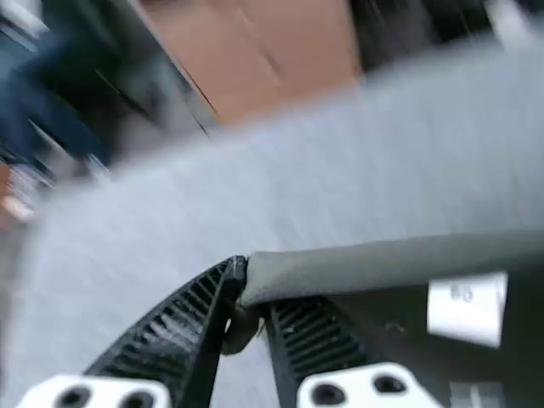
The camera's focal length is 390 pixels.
quick q: the point at (59,235) under 400 millimetres from the cam? Answer yes or no.
no
How far from the camera would you say the point at (341,150) is in millimetres?
439 millimetres
Need depth of the point at (59,284) from the camera. Answer in millimetres.
554 millimetres
How far does the camera sit from the point at (138,309) in millimetres?
470 millimetres
camera to the point at (338,74) distance pls
Answer in millimetres.
1264 millimetres
